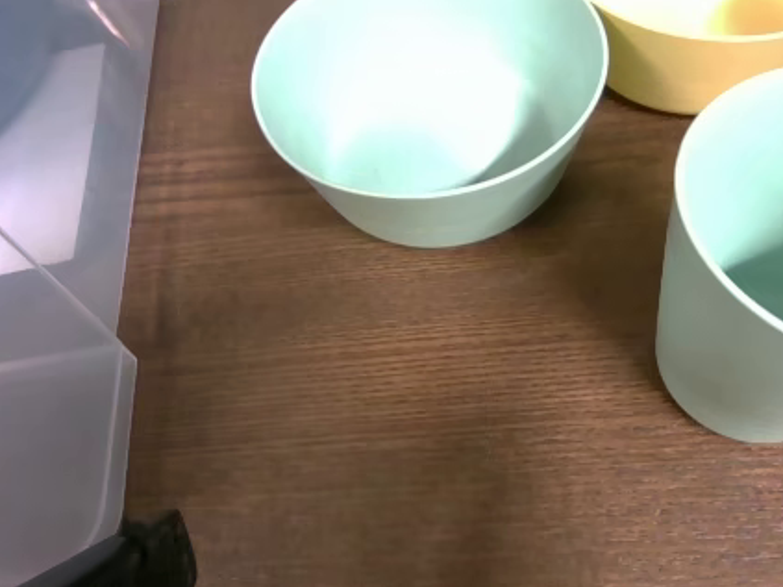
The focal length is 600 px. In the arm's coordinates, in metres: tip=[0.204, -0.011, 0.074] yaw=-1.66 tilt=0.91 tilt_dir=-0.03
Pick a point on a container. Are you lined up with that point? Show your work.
Container: at (10, 299)
Spot straight below the gripper: (500, 582)
Gap right in the image ~ -0.133 m
Gap up in the image ~ 0.067 m
Image right, in the arm's axes = (cos(yaw), sin(yaw)) = (cos(-1.66), sin(-1.66)) = (-0.089, -0.996)
Image up, in the arm's axes = (-sin(yaw), cos(yaw)) = (0.996, -0.089)
Move = gap right * image right + gap up * image up = -0.133 * (-0.089, -0.996) + 0.067 * (0.996, -0.089) = (0.079, 0.127) m
Target = tip + move = (0.204, -0.011) + (0.079, 0.127) = (0.283, 0.116) m
Length of the move = sqrt(0.079**2 + 0.127**2) = 0.150 m
Lined up (within 0.02 m)? 0.150 >= 0.02, so no
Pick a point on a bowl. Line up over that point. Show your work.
Bowl: at (424, 89)
Spot straight below the gripper: (500, 582)
Gap right in the image ~ -0.030 m
Gap up in the image ~ 0.190 m
Image right, in the arm's axes = (cos(yaw), sin(yaw)) = (cos(-1.66), sin(-1.66)) = (-0.089, -0.996)
Image up, in the arm's axes = (-sin(yaw), cos(yaw)) = (0.996, -0.089)
Move = gap right * image right + gap up * image up = -0.030 * (-0.089, -0.996) + 0.190 * (0.996, -0.089) = (0.192, 0.013) m
Target = tip + move = (0.204, -0.011) + (0.192, 0.013) = (0.396, 0.002) m
Length of the move = sqrt(0.192**2 + 0.013**2) = 0.192 m
Lined up before the move (within 0.02 m)? 0.192 >= 0.02, so no
